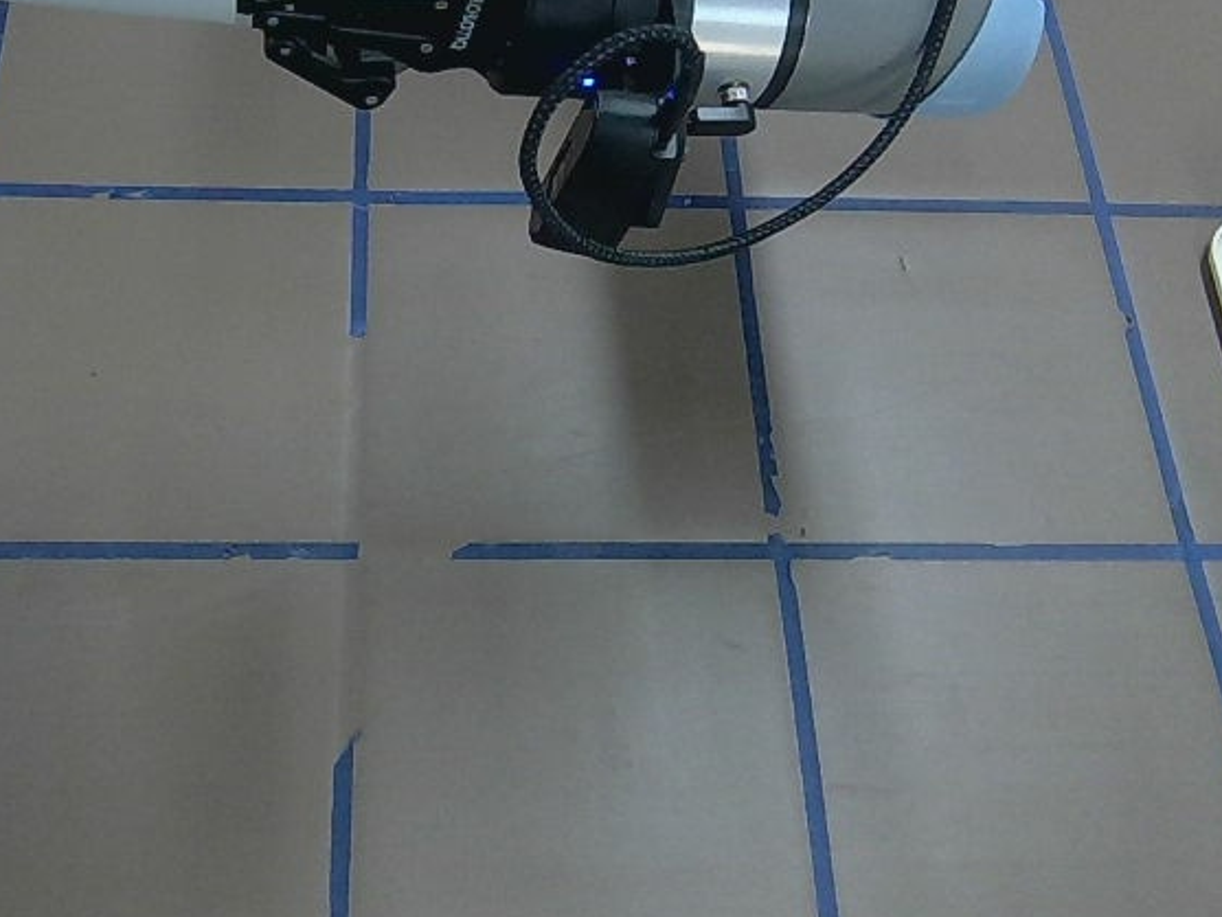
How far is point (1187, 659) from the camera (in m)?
0.839
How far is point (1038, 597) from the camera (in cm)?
85.9
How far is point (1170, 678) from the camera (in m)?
0.836
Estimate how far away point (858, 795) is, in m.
0.799
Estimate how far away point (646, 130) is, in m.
0.504
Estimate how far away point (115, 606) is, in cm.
83.0
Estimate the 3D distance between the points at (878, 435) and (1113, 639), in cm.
16.8
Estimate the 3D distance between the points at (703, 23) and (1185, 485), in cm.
52.2
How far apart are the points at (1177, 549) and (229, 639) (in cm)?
53.6
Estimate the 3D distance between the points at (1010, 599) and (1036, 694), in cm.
5.5
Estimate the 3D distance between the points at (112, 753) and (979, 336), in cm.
56.3
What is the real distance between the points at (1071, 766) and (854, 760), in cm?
11.6
